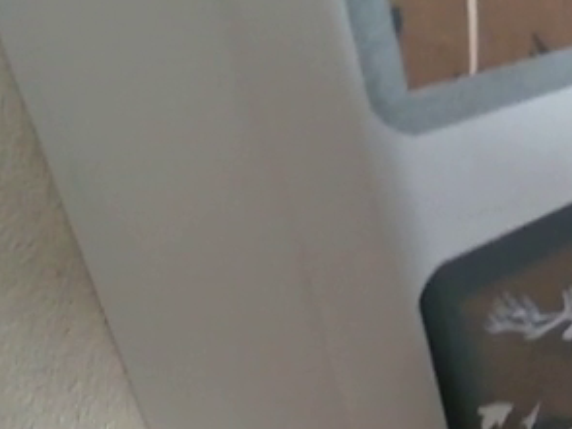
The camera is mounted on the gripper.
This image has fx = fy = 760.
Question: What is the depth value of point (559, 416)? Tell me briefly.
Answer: Estimated at 0.061 m.

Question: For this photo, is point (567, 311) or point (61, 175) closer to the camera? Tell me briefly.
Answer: It looks like point (567, 311) is nearer.

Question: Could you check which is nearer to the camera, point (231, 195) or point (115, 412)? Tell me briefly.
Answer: Point (231, 195) is closer to the camera.

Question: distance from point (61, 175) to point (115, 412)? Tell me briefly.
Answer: It's about 0.040 m.

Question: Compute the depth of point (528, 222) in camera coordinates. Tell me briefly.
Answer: 0.059 m or so.

